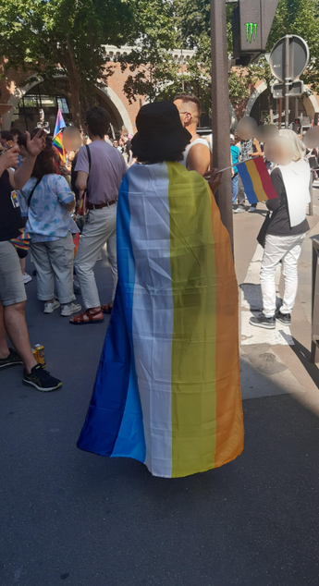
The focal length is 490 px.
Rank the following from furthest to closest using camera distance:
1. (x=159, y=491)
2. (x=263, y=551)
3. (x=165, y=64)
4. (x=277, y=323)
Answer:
(x=165, y=64) > (x=277, y=323) > (x=159, y=491) > (x=263, y=551)

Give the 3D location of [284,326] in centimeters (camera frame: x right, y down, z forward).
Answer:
(113, 31, 443)

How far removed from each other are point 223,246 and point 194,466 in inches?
40.1

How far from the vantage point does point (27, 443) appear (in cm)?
288

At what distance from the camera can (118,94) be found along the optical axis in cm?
3209

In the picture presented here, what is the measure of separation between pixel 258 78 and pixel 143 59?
11687 millimetres

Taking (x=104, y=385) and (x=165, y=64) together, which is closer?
(x=104, y=385)

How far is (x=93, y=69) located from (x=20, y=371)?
831 inches

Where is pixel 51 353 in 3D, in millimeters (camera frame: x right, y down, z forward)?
(-934, 523, 4219)

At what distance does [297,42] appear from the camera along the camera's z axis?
6.24 meters

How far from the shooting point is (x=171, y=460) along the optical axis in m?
2.24

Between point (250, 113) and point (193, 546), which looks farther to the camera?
point (250, 113)

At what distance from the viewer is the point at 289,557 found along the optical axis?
1.97 metres

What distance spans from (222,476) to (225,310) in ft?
2.93

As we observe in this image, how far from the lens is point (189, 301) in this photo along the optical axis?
7.16 feet

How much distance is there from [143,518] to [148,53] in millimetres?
25749

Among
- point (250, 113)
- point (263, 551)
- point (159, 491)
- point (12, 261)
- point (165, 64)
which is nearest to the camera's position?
point (263, 551)

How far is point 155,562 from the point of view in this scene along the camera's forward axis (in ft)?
6.50

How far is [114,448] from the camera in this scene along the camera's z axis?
2357 mm

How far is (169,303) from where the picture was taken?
2188 millimetres

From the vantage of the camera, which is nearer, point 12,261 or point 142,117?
point 142,117

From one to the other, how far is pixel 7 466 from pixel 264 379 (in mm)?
1818

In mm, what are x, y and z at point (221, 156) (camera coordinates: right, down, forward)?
(434, -956, 3426)
